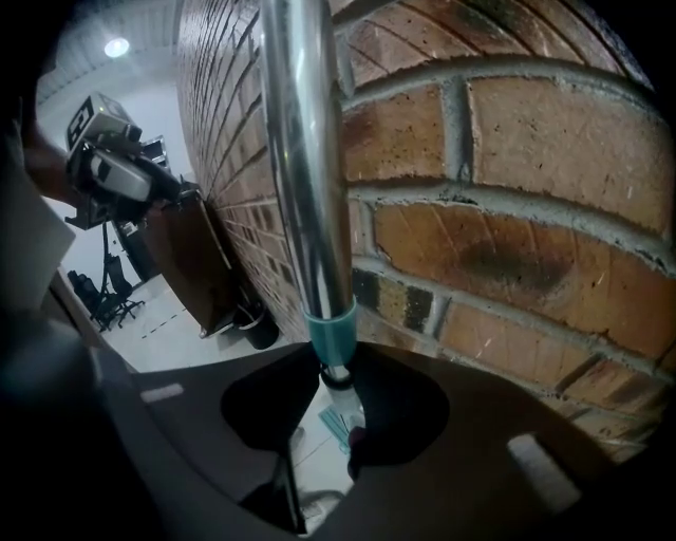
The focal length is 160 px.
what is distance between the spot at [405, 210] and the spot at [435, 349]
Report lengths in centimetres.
12.2
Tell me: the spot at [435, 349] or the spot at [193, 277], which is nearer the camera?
spot at [435, 349]
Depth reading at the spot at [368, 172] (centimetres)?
9.3
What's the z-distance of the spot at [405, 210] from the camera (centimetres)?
8.8
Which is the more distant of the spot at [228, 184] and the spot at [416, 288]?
spot at [228, 184]
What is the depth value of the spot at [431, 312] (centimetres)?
10.7
